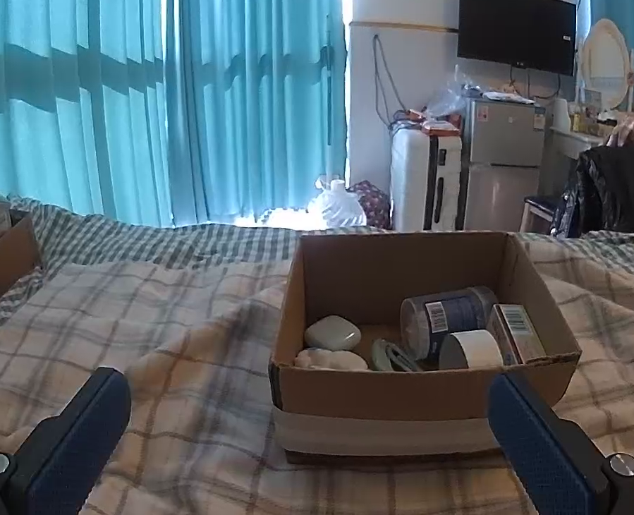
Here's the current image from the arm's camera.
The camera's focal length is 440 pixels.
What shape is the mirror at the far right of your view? The mirror is oval.
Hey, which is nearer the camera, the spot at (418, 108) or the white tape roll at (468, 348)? white tape roll at (468, 348)
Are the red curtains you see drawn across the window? The curtains are turquoise, not red.
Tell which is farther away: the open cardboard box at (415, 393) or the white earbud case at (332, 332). white earbud case
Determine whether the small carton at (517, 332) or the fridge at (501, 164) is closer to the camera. small carton
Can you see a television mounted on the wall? Yes, a black one.
